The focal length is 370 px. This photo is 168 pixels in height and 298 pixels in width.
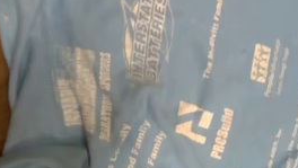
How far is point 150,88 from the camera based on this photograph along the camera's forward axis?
15.99 inches

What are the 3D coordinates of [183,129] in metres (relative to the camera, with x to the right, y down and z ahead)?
(0.037, 0.049, 0.412)

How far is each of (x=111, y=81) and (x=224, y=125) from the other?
13.4cm

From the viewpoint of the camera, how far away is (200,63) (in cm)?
41.3

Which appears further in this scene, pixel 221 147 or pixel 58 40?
pixel 221 147

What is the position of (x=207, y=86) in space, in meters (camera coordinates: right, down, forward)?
(0.063, 0.002, 0.414)

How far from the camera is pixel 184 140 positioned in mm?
412

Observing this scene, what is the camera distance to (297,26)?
426 mm

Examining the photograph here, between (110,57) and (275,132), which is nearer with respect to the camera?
(110,57)

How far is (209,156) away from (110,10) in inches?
7.62

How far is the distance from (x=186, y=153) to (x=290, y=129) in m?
0.121

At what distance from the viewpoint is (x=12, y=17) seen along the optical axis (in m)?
0.384

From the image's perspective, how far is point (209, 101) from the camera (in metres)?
0.415

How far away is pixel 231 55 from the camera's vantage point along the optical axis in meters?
0.417

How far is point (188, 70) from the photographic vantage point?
411 mm

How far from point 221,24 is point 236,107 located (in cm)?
9.4

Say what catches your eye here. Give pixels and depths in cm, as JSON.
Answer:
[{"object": "printed shirt", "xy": [207, 19], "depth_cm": 41.3}]
